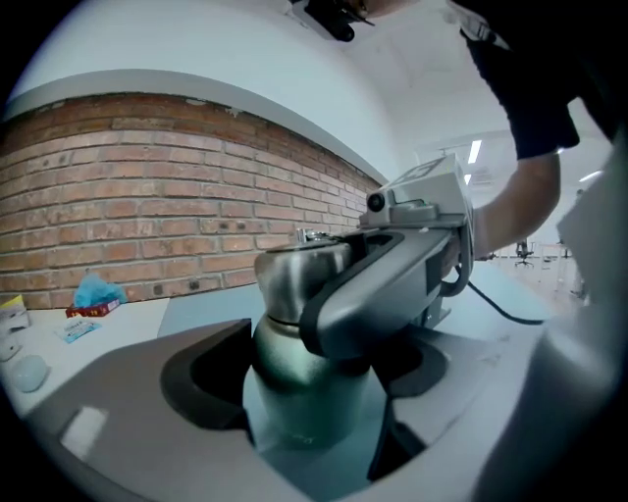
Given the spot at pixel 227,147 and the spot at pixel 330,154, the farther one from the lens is the spot at pixel 330,154.
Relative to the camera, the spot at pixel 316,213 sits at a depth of 72.0 centimetres.
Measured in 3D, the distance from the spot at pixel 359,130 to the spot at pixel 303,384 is 119.1 centimetres.
